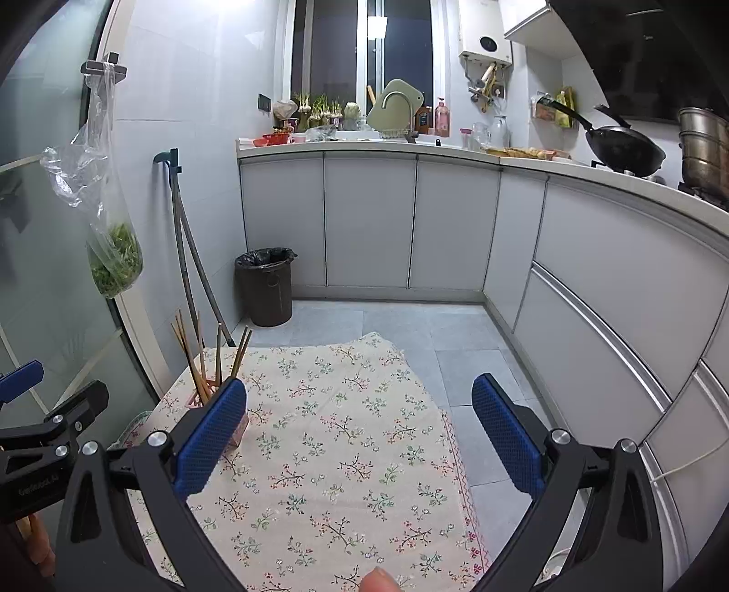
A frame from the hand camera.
### Of the two, the point at (473, 457) and the point at (217, 143), which is closest to the camera? Answer in a sentence.
That would be the point at (473, 457).

### Is it the case that the point at (124, 262) is closer to the camera than the point at (546, 313)? Yes or no?
yes

### Length of the straight line joining the point at (217, 143) and the point at (473, 457)? Tell me briefly.
Roughly 141.2 centimetres in a straight line.

### Hey, which is nearer the camera, the point at (397, 336) or the point at (295, 449)? Tell me briefly.
The point at (295, 449).

### What's the depth to the point at (316, 340)? Answer in a sentence.
I'd say 115.2 centimetres.

### Length of the straight line joining the point at (316, 340) and the point at (397, 336)? Tell me briefly.
roughly 34.1 centimetres

